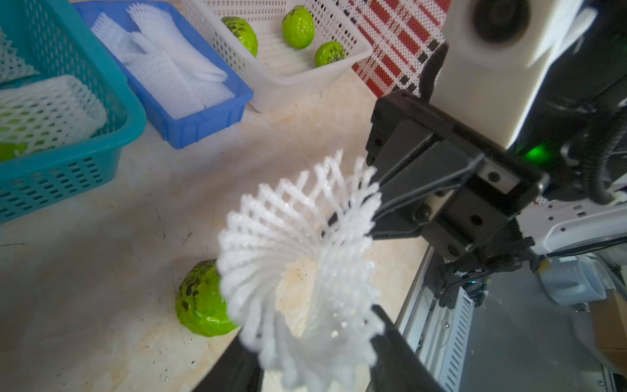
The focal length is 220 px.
Query: Gripper needs to go left or right to reach the bare custard apple at (202, 304)? Tell me briefly.
Result: Left, judging by the image.
